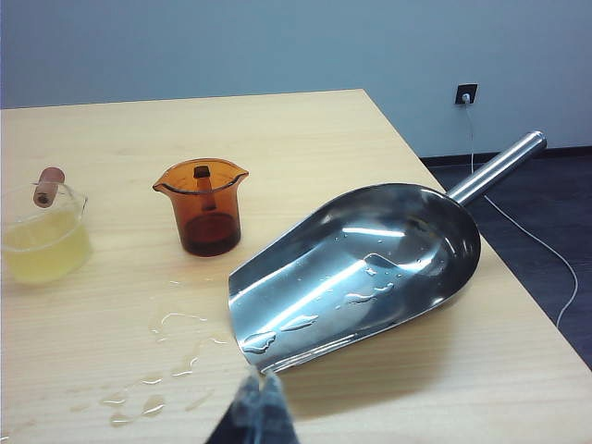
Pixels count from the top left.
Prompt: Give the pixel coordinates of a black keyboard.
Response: not found

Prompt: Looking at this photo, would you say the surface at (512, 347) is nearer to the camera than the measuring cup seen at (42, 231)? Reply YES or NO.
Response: YES

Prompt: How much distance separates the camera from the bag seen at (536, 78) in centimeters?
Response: not in view

